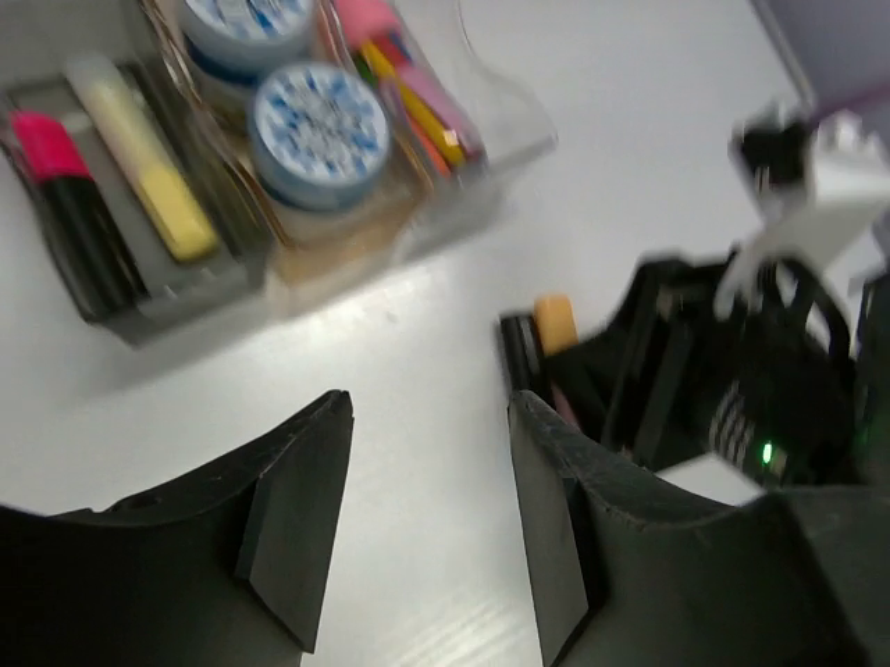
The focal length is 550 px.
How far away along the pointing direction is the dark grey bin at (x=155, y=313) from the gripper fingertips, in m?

About 0.079 meters.

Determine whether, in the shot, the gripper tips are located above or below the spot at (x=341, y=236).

The gripper tips appear below the spot at (x=341, y=236) in the shot.

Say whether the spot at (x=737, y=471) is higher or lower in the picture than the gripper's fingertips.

The spot at (x=737, y=471) is lower in the picture.

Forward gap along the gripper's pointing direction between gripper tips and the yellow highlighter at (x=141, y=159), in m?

Still 0.158 meters.

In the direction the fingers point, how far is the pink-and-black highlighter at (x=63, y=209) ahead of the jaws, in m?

The pink-and-black highlighter at (x=63, y=209): 0.124 meters.

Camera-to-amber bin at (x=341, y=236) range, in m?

I'd say 0.267 meters.

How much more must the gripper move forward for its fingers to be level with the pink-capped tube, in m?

0.248 meters in the pointing direction.

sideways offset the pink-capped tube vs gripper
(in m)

About 0.038 meters to the left, I think.

